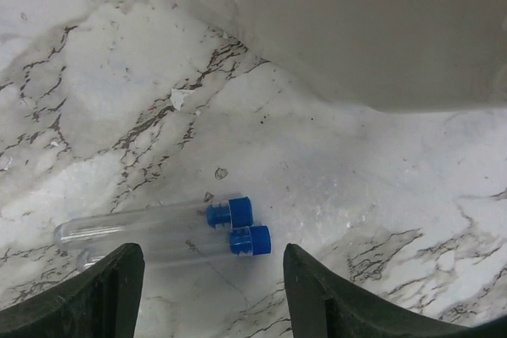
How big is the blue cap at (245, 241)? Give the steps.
True size ≈ 1.8 cm
Opposite edges: (229, 243), (270, 239)
Size in pixels = √((270 − 229)² + (243 − 239)²) = 41 px
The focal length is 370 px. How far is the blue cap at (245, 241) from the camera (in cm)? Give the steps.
Depth = focal length × true size / size in pixels = 370 × 1.8 / 41 = 16.2 cm
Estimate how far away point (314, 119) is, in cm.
16.5
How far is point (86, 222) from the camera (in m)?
0.16
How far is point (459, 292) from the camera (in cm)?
18.5
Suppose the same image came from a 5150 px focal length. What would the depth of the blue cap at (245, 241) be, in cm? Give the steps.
Depth = focal length × true size / size in pixels = 5150 × 1.8 / 41 = 226.1 cm
